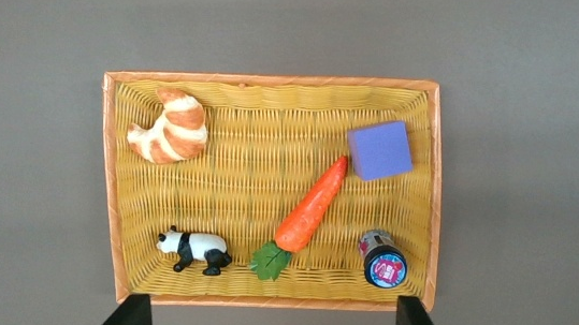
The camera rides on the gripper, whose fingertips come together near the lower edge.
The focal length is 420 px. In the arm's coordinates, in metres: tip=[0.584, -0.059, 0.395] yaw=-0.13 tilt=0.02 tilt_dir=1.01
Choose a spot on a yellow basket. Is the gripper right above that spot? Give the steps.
Yellow basket: pixel (278, 129)
Where the gripper would land: (290, 188)
Gap right in the image ≈ -0.014 m
Gap up in the image ≈ 0.079 m
Image right, in the arm's axes = (cos(yaw), sin(yaw)) = (cos(-0.13), sin(-0.13)) = (0.992, -0.130)
Image up, in the arm's axes = (-sin(yaw), cos(yaw)) = (0.130, 0.992)
Move = gap right · image right + gap up · image up = -0.014 · (0.992, -0.130) + 0.079 · (0.130, 0.992) = (-0.004, 0.080) m
Goal = tip + move = (0.584, -0.059) + (-0.004, 0.080) = (0.580, 0.021) m
Length of the move = √((-0.004)² + 0.080²) = 0.080 m
Lined up (within 0.02 m)? 0.080 ≥ 0.02, so no
